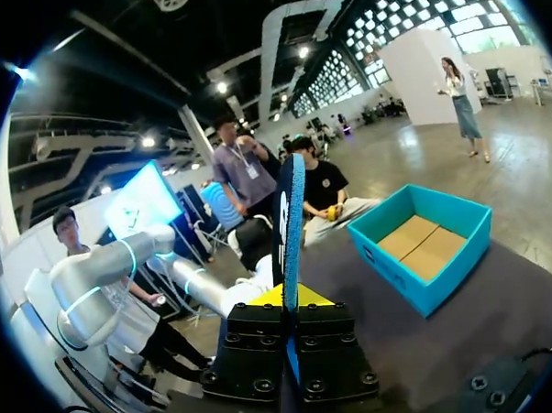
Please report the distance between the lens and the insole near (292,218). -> It's 0.09 meters away.
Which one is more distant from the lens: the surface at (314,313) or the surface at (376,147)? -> Looks like the surface at (376,147).
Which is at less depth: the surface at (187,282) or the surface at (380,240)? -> The surface at (187,282) is closest.
